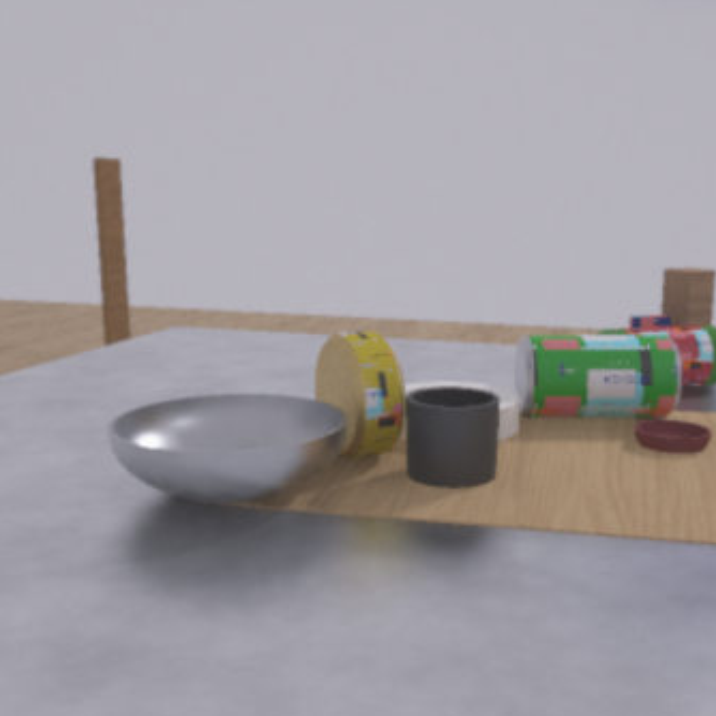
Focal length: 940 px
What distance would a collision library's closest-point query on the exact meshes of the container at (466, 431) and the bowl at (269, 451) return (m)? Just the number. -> 0.038
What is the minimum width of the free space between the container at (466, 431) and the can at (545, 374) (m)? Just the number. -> 0.109
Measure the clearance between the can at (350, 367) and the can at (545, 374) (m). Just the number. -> 0.132
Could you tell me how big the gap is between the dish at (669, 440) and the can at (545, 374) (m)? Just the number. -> 0.029
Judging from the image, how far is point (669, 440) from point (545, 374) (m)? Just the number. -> 0.112
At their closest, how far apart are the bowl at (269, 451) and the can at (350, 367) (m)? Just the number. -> 0.009
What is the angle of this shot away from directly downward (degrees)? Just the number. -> 79
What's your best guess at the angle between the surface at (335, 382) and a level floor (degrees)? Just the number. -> 90
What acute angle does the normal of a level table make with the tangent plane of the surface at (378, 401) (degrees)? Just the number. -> 6
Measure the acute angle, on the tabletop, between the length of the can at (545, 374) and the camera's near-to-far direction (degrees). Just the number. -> 90
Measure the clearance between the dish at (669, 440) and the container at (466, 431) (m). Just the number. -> 0.123
